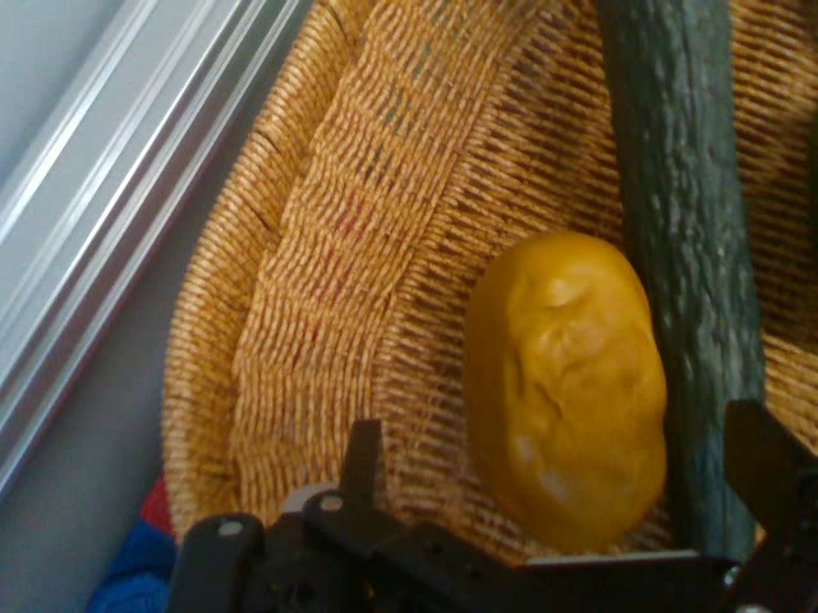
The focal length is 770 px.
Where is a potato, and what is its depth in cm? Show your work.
Location: (565, 390)
Opposite edges: (464, 400), (665, 385)
Span in the image = sqrt((665 - 464)^2 + (400 - 385)^2) = 202 px
True span ≈ 5.9 cm
Distance from the camera = focal length * true span / span in the image = 770 * 5.9 / 202 = 22.5 cm
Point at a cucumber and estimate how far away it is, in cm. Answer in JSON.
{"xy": [685, 256], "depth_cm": 22.4}
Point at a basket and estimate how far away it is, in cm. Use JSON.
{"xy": [320, 295], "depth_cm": 27.0}
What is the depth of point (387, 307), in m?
0.281
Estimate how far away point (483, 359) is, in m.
0.231
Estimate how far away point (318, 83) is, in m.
0.252
